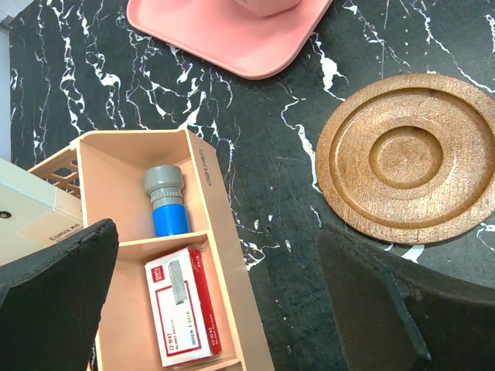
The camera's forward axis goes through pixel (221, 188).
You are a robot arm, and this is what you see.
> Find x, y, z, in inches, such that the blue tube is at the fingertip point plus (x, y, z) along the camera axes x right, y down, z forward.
(-1.5, 0.1, 4.2)
